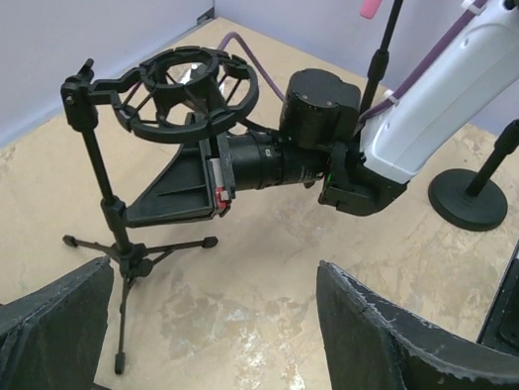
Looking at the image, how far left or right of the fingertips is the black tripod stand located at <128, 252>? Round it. 11 cm left
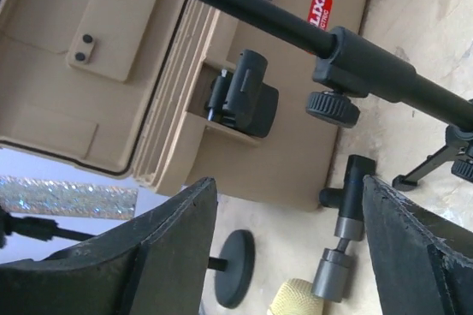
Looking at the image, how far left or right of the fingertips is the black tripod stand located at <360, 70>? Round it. 3 cm right
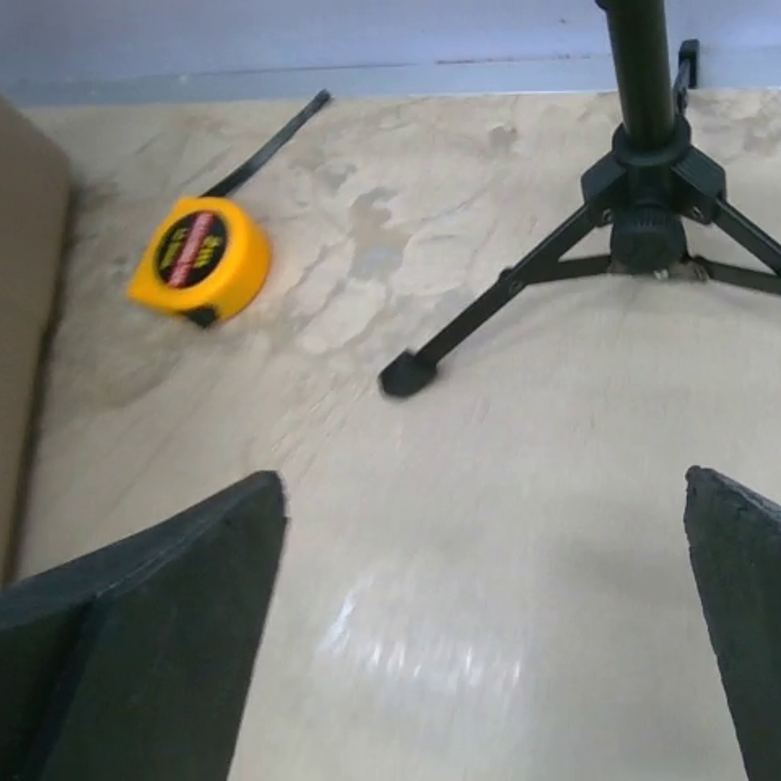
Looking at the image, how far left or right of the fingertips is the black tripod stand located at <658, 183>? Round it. 5 cm right
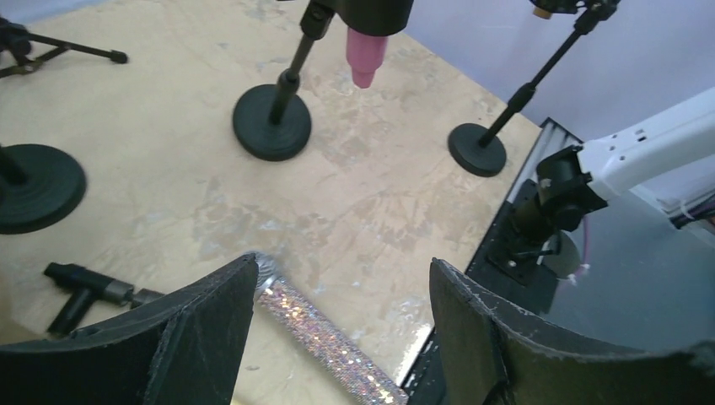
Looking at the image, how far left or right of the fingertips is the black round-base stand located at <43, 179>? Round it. 34 cm left
